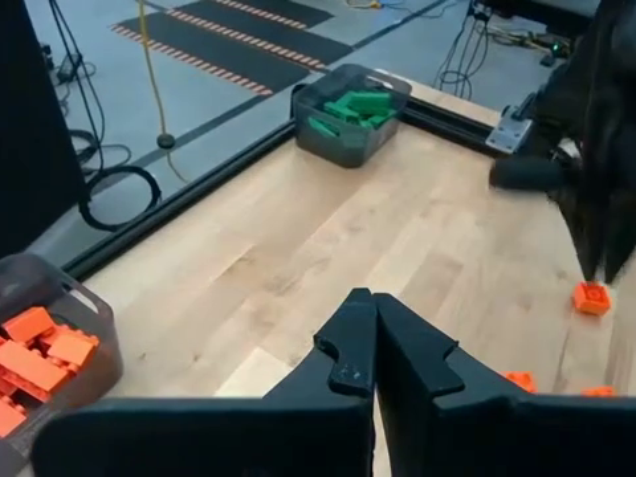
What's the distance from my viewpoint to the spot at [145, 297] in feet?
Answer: around 1.6 feet
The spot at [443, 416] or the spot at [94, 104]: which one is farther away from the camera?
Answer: the spot at [94, 104]
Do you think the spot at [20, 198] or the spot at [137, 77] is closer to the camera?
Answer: the spot at [20, 198]
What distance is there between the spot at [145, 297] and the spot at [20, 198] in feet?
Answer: around 4.4 feet
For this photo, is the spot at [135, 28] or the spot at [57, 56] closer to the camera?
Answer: the spot at [57, 56]
